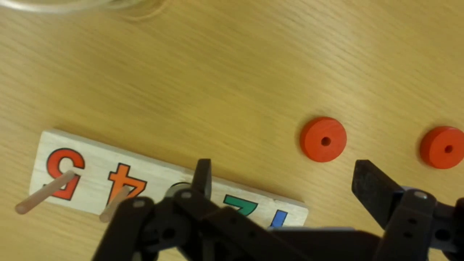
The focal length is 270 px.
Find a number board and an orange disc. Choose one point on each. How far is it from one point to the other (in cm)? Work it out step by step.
Number board: at (108, 168), depth ~ 20.0 cm
Orange disc: at (323, 137), depth ~ 21.2 cm
Difference across the image ~ 16.7 cm
Depth difference = 21.2 - 20.0 = 1.2 cm
Straight-line distance = sqrt(difference across the image**2 + depth difference**2) = sqrt(16.7**2 + 1.2**2) = 16.7 cm
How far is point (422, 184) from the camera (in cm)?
24.1
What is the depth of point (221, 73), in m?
0.203
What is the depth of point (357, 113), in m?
0.220
